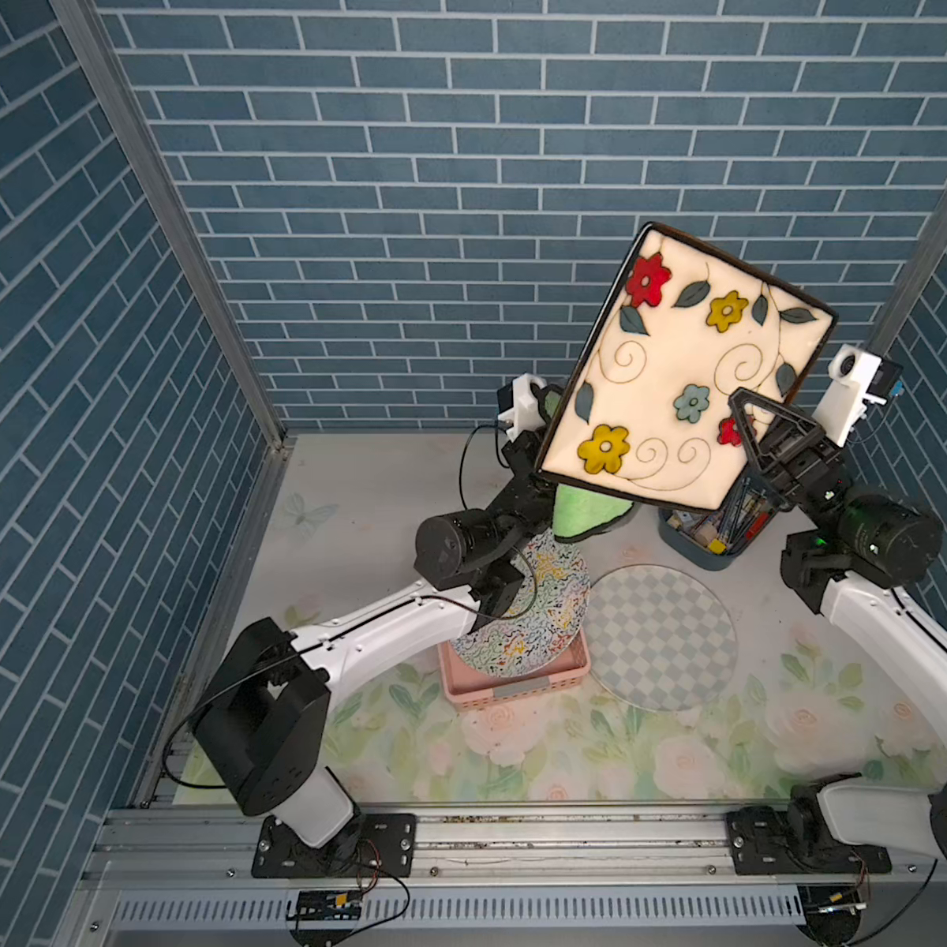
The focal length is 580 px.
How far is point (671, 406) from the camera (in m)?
0.495
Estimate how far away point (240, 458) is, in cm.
113.3
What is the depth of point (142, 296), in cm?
84.6
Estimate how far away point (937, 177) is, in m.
0.880
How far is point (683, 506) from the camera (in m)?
0.550
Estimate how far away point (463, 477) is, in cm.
62.0
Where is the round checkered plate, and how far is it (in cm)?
(660, 638), 93.7 cm
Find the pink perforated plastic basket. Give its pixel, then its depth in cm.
(466, 686), 87.0 cm
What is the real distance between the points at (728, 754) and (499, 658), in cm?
35.8
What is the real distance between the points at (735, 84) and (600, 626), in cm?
80.2
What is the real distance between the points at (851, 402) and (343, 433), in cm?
101.2
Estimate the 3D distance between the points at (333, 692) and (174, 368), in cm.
72.6
